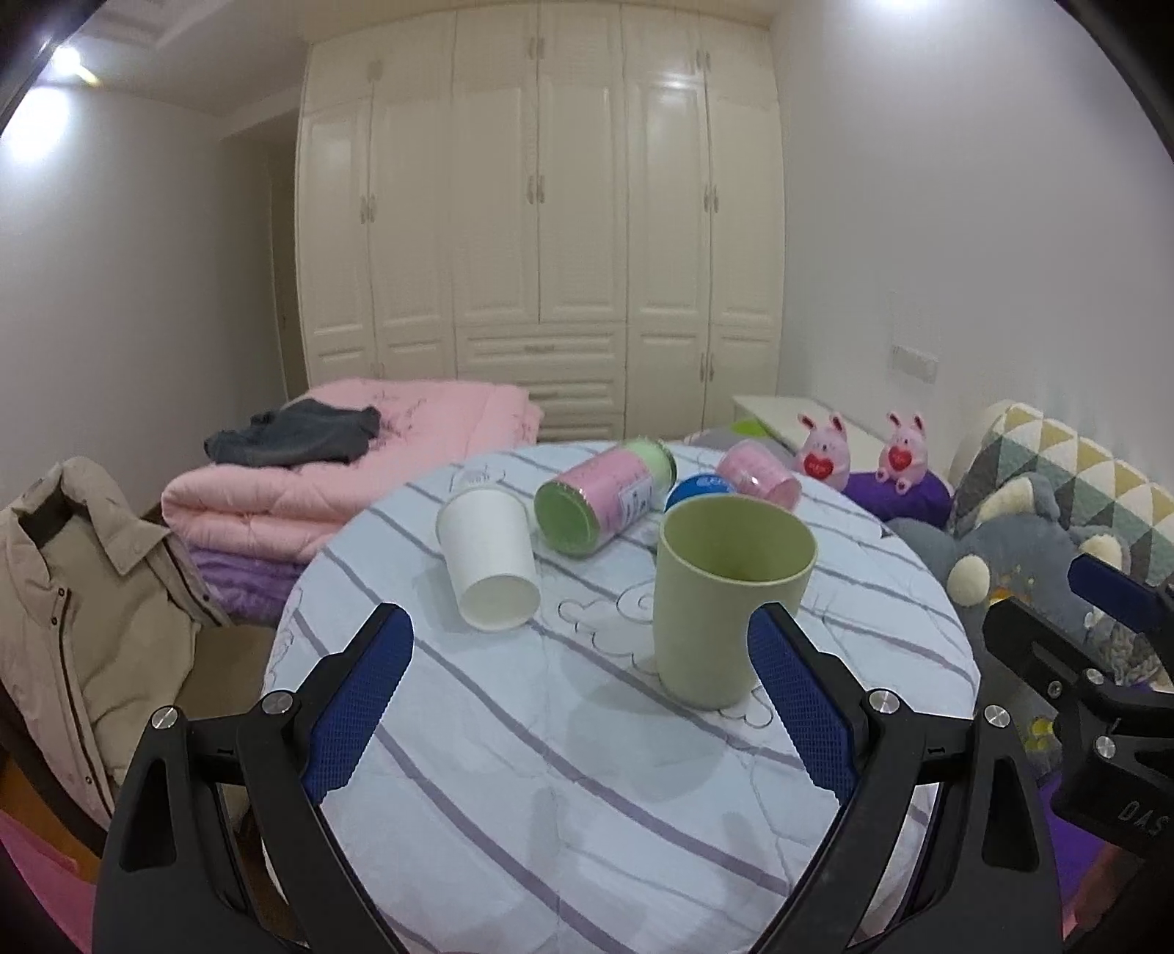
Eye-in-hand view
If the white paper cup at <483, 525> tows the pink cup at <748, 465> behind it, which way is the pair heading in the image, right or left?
Left
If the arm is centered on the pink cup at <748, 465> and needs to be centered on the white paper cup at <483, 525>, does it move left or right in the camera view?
Left
